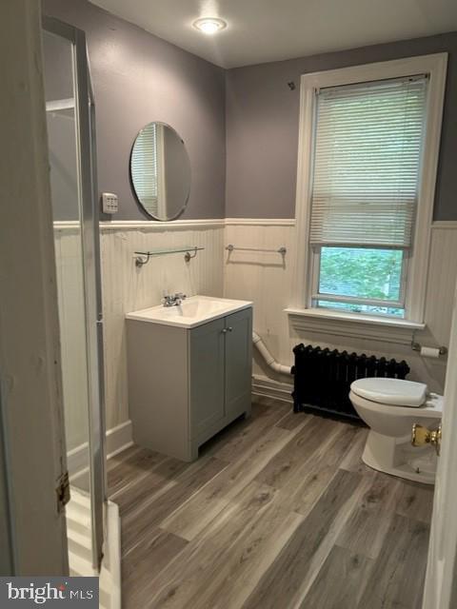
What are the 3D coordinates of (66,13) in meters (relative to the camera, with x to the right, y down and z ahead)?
(-0.78, -1.39, 2.16)

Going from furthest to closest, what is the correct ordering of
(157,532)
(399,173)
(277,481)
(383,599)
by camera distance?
(399,173) → (277,481) → (157,532) → (383,599)

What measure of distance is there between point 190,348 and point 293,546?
109cm

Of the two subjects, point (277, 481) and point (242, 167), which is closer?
point (277, 481)

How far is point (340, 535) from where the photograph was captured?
6.72 ft

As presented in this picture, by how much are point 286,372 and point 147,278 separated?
1339 mm

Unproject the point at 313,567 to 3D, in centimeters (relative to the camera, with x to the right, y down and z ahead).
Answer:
(35, 108, 185)

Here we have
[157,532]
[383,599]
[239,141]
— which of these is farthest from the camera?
[239,141]

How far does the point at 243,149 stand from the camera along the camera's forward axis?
343 centimetres

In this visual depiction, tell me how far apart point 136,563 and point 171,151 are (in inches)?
91.8

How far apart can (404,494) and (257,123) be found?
262 centimetres

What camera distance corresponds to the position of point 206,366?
2.66 meters

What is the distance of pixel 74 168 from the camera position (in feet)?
4.60

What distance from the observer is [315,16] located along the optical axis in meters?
2.45

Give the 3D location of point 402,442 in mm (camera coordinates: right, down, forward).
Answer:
(969, 768, 2523)

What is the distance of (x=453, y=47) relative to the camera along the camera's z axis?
263cm

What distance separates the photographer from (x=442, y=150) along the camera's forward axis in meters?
2.74

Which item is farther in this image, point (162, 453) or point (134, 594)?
point (162, 453)

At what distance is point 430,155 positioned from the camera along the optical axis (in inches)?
109

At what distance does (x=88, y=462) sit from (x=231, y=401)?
1.47m

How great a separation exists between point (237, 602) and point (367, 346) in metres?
1.92

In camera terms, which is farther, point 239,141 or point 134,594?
point 239,141

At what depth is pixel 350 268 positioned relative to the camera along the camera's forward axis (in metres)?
3.21
